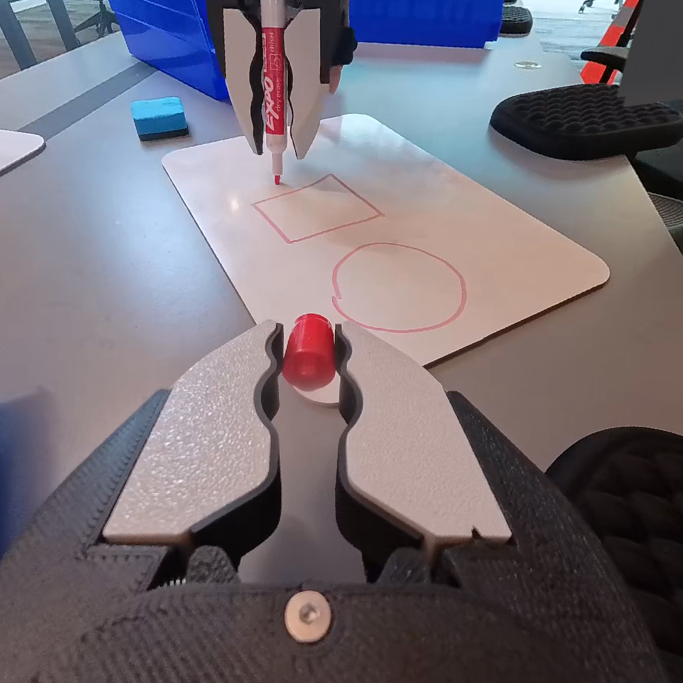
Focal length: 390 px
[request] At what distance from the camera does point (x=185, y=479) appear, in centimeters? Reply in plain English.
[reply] It's roughly 6.9 cm from the lens.
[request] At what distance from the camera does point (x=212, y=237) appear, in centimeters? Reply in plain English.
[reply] It's roughly 27.9 cm from the lens.
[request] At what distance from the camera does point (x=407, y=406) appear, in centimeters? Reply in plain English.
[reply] It's roughly 9.1 cm from the lens.
